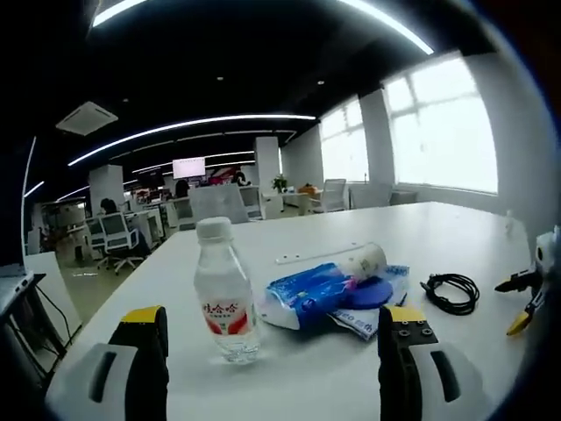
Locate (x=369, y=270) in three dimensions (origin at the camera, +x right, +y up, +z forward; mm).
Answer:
(169, -87, 303)

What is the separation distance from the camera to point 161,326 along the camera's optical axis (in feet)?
0.25

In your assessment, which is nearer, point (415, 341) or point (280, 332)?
point (415, 341)

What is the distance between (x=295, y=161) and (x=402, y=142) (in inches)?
161.38

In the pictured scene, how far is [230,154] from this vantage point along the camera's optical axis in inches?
223.20

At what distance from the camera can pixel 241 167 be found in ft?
18.95

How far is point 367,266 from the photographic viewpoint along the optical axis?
0.994 ft

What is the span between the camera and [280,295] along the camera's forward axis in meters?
0.23

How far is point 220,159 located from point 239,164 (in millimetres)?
666

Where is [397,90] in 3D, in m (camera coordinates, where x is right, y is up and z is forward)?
(1.880, 2.061, 1.864)

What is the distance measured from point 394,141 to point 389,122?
1.104ft

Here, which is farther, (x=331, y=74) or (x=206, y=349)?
(x=331, y=74)

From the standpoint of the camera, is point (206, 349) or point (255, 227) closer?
point (206, 349)

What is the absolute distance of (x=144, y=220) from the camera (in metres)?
2.96

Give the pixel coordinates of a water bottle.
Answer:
(224, 294)

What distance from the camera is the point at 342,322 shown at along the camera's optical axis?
0.22m

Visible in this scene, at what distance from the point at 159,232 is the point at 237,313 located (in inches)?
165.02

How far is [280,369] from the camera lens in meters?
0.17

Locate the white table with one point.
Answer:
(456,228)
